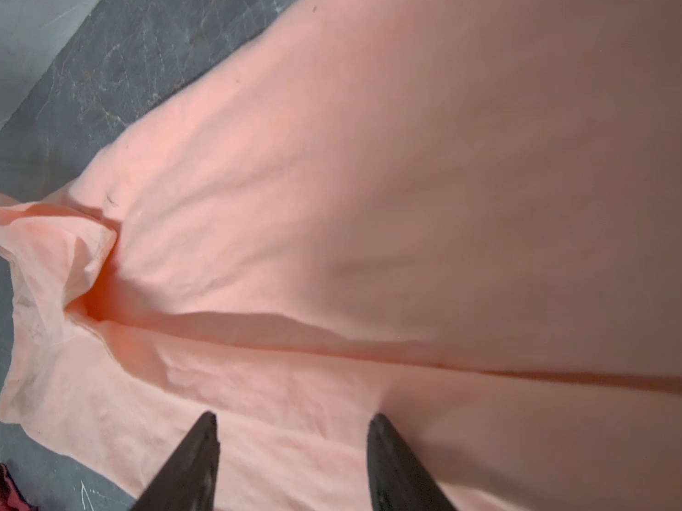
<question>150 mm: is the spot at (178, 467) farther than that from the camera?</question>
<answer>no</answer>
<question>Straight-line distance, the spot at (605, 313) to the spot at (59, 388)? No need to be exact. Tell me briefly.</question>
<answer>Approximately 358 mm.</answer>
<question>In three-dimensional space, how far apart are the spot at (444, 456) and the spot at (47, 492)? No need to be exact. Tell me briefly.</question>
<answer>Around 471 mm, point to point.</answer>
<question>Between the spot at (619, 237) and the spot at (59, 388), which is further from where the shot was taken? Answer in a sentence.</question>
<answer>The spot at (59, 388) sits farther back.</answer>
<question>The spot at (47, 492) or the spot at (444, 456): which one is farther away from the camera? Answer in a sentence.</question>
<answer>The more distant is the spot at (47, 492).</answer>
<question>Camera distance of the spot at (14, 448)? No need to be exact. Tell me briefly.</question>
<answer>376 mm from the camera.</answer>
